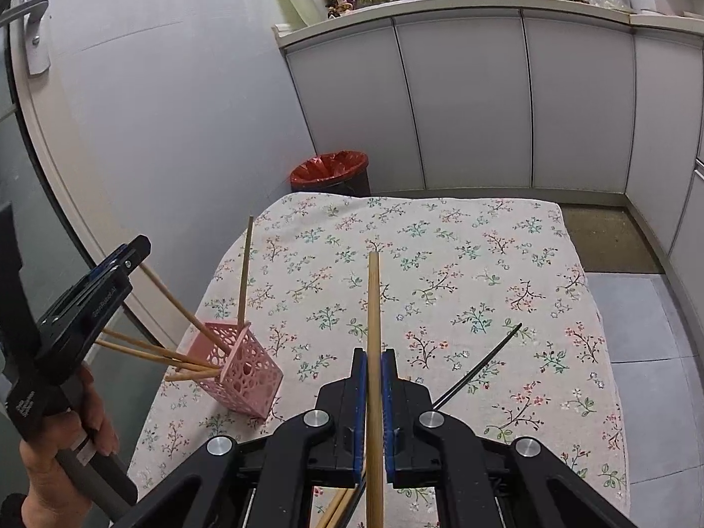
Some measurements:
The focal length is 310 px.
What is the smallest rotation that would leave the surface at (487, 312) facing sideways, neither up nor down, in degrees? 90 degrees
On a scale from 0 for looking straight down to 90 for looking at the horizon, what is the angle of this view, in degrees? 52 degrees
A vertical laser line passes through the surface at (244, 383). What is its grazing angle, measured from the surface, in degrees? 2 degrees
